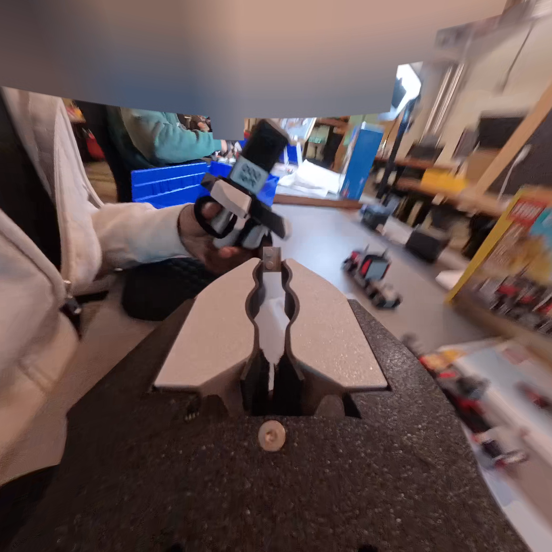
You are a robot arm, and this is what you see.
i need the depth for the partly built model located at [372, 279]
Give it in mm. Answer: 398 millimetres
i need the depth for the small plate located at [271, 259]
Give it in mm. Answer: 143 millimetres
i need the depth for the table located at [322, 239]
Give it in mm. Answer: 574 millimetres
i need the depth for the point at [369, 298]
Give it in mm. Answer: 382 millimetres
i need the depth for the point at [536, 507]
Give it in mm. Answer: 176 millimetres
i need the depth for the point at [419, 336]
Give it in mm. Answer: 321 millimetres
